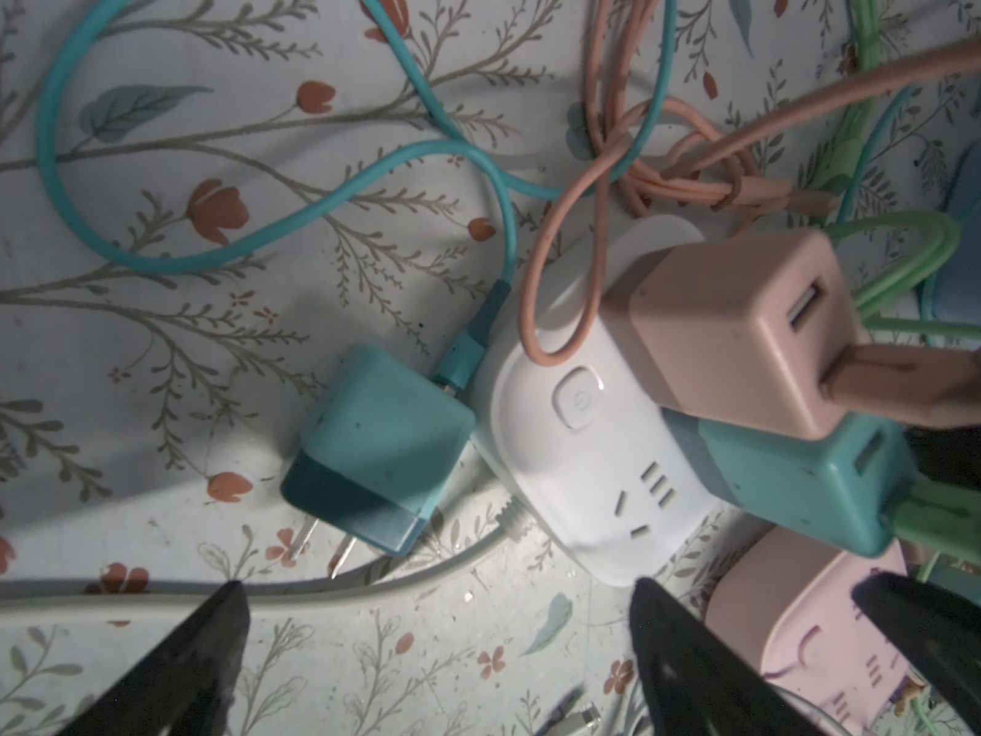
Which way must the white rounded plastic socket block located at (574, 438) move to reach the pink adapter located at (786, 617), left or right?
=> Right.
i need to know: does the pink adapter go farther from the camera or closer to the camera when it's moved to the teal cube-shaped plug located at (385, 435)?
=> Closer.
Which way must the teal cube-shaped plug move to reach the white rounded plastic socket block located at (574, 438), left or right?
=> Right.
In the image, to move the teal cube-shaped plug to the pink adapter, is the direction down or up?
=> Down.
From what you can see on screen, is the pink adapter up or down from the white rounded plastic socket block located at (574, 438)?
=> Down.
